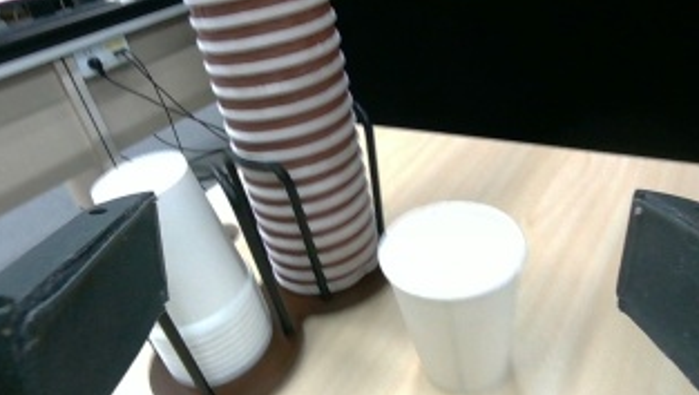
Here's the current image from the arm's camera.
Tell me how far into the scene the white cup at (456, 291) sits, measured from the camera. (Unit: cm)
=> 23.0
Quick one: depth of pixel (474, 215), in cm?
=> 27.7
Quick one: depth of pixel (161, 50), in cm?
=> 164.0
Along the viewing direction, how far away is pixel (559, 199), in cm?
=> 41.7
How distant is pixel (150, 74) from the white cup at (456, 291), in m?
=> 1.632
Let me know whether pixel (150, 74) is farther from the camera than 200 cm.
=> no
